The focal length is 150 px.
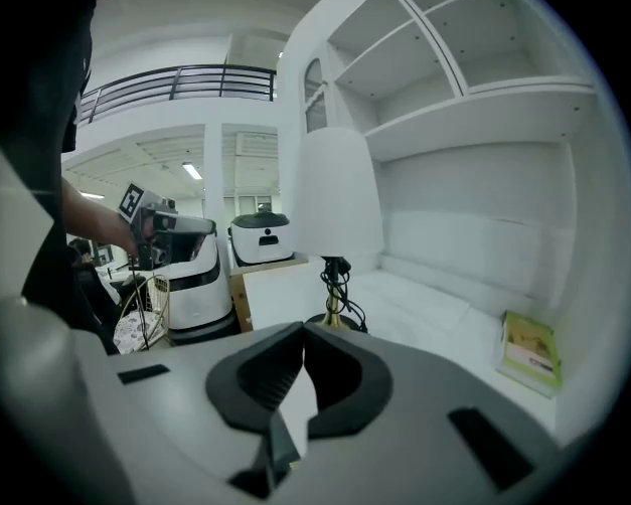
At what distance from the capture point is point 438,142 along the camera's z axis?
33.4cm

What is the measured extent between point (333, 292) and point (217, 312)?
1.202 metres

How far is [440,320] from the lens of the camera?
0.328 m

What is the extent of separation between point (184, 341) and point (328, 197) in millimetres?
1438

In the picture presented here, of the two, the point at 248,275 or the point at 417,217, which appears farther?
the point at 248,275

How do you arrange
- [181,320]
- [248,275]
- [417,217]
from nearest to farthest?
[417,217], [248,275], [181,320]

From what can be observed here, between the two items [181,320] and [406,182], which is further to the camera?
[181,320]

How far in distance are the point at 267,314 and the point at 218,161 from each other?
77.17 inches

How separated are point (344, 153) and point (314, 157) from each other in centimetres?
3.9

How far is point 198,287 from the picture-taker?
945mm

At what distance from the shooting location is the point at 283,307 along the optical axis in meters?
0.431

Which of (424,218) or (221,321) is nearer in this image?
(424,218)

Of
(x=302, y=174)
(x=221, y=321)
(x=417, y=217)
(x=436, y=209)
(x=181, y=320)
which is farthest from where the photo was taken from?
(x=221, y=321)

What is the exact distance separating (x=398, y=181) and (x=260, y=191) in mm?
3872

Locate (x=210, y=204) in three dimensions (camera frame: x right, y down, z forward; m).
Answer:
(-1.235, -0.562, 1.540)

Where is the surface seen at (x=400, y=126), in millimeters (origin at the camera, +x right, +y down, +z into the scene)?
(222, -329, 298)

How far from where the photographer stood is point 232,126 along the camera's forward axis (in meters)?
1.464

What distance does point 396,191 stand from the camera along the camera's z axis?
1.917 ft

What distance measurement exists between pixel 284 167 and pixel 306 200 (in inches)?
66.98

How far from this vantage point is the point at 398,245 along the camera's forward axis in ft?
2.053

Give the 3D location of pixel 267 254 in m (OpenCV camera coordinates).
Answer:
(-0.401, 0.013, 1.227)

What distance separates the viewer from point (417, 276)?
534mm

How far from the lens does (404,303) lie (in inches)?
16.75
